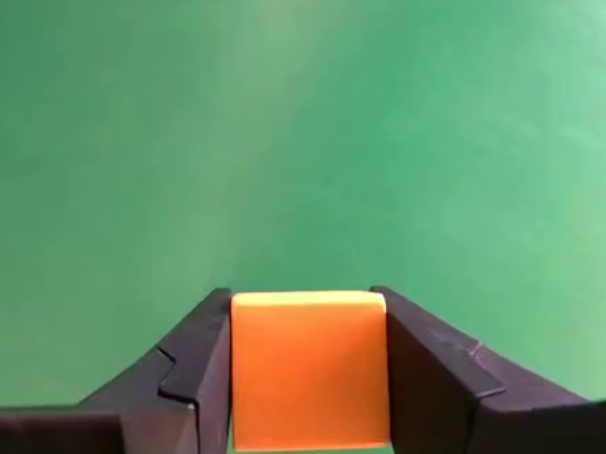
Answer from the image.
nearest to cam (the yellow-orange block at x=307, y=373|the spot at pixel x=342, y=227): yellow-orange block at x=307, y=373
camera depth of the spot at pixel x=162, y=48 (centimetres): 23.5
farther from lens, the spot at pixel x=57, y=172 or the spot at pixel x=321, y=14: spot at pixel x=321, y=14
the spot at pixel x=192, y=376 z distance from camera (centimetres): 6.5
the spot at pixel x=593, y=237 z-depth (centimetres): 25.6
